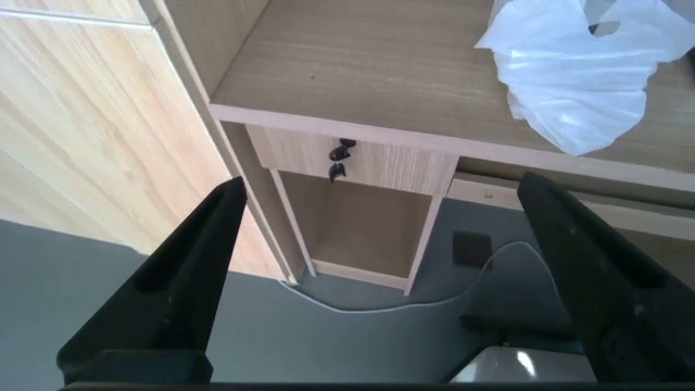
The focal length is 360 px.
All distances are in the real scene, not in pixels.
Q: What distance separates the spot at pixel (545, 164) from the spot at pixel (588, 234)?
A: Approximately 370 millimeters
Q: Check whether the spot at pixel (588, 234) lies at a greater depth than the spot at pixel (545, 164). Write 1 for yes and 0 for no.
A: 0
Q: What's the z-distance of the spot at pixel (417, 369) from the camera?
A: Approximately 948 millimeters
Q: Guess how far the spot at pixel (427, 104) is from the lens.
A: Approximately 443 millimeters
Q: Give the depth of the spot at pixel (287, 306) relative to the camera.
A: Approximately 1052 millimeters
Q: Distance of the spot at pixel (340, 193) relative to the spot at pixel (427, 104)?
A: Approximately 659 millimeters
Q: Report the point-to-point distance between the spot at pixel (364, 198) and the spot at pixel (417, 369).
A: Approximately 503 millimeters
